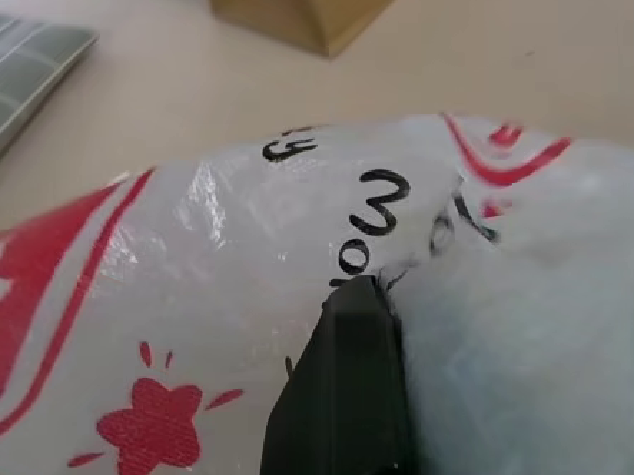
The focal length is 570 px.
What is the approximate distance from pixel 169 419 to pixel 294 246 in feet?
0.16

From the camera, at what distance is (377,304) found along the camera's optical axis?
0.250 feet

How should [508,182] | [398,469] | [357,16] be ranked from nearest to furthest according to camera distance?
[398,469]
[508,182]
[357,16]

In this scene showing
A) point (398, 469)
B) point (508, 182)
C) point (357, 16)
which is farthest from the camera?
point (357, 16)

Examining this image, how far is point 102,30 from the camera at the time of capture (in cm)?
39.3

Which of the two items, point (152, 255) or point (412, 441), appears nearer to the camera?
point (412, 441)

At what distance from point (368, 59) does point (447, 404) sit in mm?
289

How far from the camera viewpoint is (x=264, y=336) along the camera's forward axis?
0.12 meters

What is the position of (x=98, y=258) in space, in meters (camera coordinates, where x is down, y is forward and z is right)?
(0.005, 0.135, -0.052)

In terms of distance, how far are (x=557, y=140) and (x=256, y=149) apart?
0.221 feet

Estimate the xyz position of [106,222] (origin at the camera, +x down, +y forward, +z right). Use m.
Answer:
(-0.004, 0.136, -0.050)

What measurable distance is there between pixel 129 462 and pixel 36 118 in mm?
297

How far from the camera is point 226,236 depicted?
0.413ft

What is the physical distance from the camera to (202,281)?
127 mm

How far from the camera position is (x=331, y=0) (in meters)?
0.32

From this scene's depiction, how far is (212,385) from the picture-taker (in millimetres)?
122

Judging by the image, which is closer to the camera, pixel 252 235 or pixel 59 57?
pixel 252 235

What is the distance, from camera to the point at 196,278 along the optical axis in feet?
0.42

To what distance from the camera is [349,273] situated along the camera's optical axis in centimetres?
11.4

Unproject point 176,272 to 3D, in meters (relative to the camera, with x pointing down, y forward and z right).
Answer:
(0.008, 0.130, -0.032)

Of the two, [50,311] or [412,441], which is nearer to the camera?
[412,441]

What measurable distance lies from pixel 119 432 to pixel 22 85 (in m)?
0.28

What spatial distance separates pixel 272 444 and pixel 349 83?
0.912 feet
